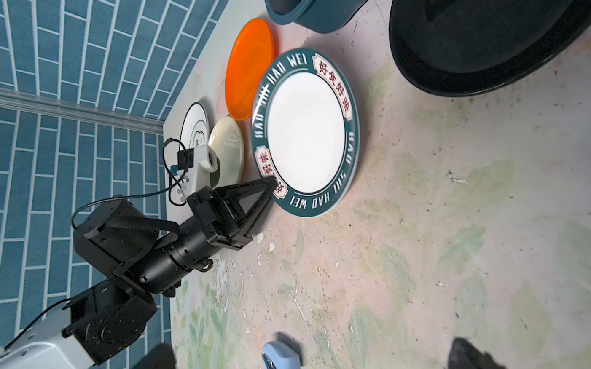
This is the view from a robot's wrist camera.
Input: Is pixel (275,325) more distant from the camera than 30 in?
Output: No
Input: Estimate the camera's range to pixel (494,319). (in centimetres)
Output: 19.3 cm from the camera.
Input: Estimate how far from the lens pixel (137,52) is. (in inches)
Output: 27.8 in, roughly.
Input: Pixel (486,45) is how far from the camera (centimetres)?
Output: Close to 20.4 cm.
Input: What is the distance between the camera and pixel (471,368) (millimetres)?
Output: The depth is 76 mm.
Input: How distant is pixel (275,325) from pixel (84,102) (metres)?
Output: approx 0.821 m
